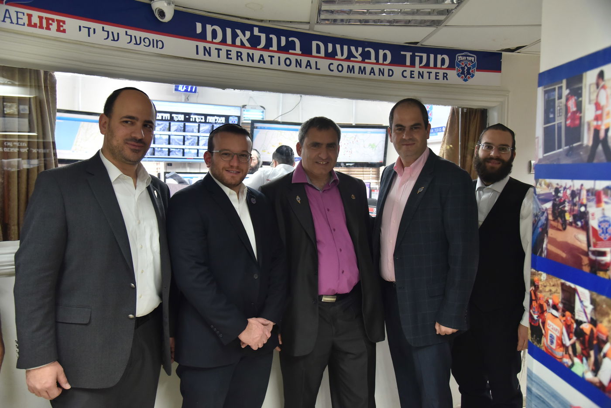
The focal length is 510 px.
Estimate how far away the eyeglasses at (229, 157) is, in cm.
197.0
